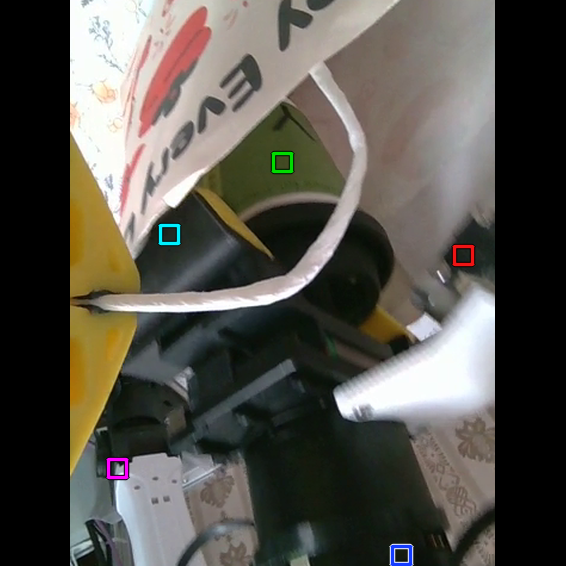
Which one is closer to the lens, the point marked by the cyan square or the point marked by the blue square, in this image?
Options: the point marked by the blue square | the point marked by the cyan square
the point marked by the blue square

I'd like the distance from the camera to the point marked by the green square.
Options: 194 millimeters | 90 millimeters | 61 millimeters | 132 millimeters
194 millimeters

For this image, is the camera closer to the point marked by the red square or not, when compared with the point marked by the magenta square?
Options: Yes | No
Yes

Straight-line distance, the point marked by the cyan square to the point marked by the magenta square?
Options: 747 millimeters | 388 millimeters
388 millimeters

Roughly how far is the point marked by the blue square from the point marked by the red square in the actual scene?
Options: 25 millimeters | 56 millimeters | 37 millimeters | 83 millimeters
83 millimeters

